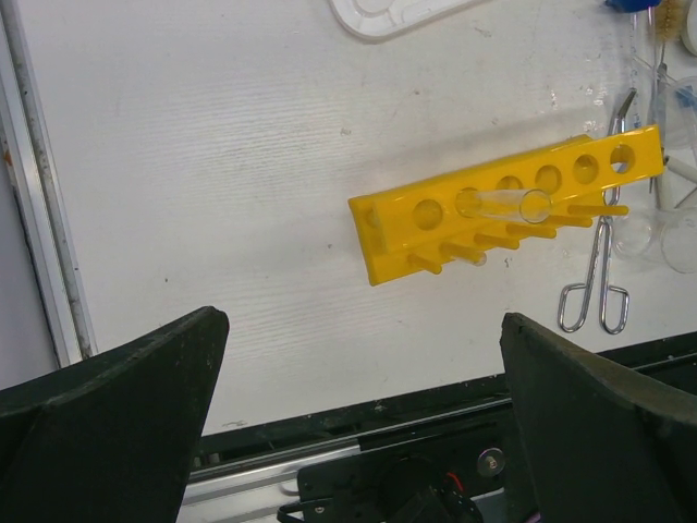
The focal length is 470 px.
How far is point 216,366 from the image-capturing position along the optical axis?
0.478 feet

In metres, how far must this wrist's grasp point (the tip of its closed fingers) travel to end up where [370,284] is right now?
0.273

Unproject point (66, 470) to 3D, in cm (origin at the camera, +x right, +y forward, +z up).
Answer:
(-4.5, 7.7, -3.3)

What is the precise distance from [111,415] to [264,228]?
31.9 cm

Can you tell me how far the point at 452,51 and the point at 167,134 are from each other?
249 mm

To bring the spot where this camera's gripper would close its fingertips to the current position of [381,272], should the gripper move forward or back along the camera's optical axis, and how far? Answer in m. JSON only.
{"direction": "forward", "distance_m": 0.264}

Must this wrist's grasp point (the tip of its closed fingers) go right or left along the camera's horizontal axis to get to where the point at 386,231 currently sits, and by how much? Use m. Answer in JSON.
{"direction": "right", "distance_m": 0.022}

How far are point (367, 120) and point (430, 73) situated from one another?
6.9cm

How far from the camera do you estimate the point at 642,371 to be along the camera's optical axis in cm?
47.9

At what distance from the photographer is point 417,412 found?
45.5cm

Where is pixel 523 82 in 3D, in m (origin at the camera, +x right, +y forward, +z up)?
(0.159, 0.419, 0.163)

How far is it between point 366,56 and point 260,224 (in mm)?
167

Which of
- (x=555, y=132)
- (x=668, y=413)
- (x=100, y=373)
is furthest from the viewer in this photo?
(x=555, y=132)

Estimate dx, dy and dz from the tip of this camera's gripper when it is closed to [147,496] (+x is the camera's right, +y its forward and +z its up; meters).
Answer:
(-0.047, -0.046, -0.032)

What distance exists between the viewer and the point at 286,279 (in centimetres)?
41.1

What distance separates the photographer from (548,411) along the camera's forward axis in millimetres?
104

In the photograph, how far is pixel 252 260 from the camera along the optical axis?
1.329 feet

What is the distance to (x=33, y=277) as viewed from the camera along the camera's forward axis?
42.3 cm

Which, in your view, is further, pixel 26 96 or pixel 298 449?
pixel 298 449

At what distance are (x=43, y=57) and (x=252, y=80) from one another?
0.152 metres

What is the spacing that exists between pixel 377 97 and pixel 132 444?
0.360 meters

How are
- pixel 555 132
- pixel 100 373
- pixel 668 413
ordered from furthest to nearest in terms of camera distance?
1. pixel 555 132
2. pixel 100 373
3. pixel 668 413

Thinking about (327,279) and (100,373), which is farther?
(327,279)

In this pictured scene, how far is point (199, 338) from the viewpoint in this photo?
13.1 centimetres

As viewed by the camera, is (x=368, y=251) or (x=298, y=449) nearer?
(x=368, y=251)

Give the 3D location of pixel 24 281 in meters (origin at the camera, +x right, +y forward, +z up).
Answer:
(-0.276, 0.416, -0.017)

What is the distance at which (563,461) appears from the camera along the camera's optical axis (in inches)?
3.78
